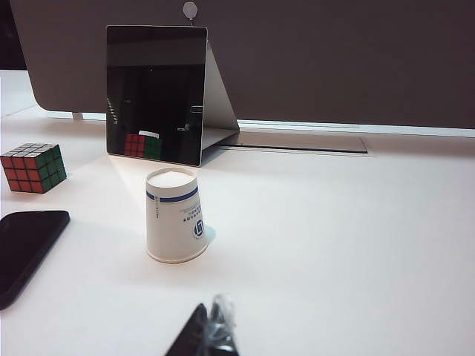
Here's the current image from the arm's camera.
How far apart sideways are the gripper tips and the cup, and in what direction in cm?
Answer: left 6.4 cm
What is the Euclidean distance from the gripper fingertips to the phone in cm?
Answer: 38.4 cm
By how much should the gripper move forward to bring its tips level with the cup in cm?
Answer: 20.9 cm
